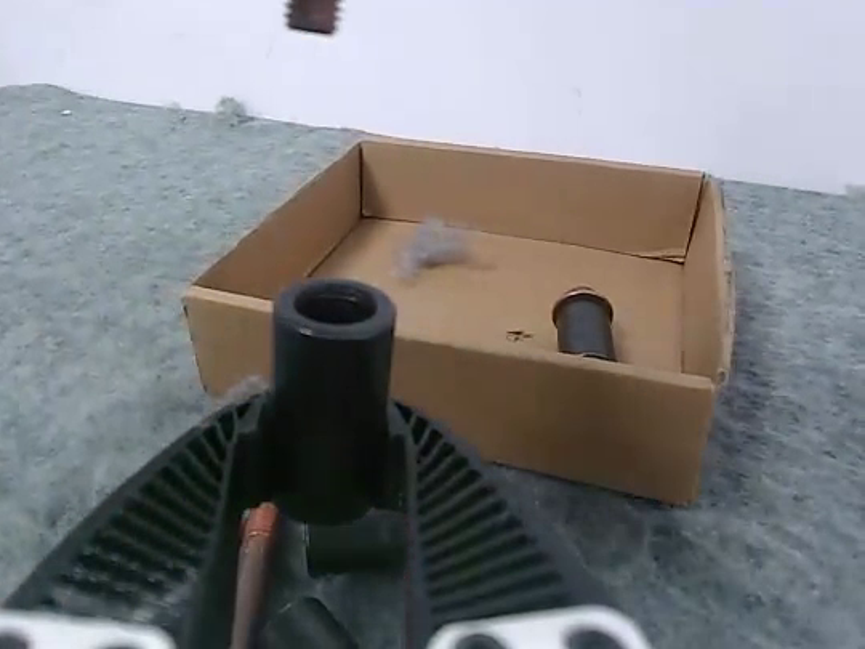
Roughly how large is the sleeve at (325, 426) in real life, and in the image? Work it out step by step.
Real size ≈ 3.8 cm
Opposite edges: (320, 523), (333, 279)
Size in pixels = √((333 - 320)² + (523 - 279)²) = 244 px
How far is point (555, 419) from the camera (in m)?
0.19
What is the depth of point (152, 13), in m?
0.53
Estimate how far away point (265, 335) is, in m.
0.22
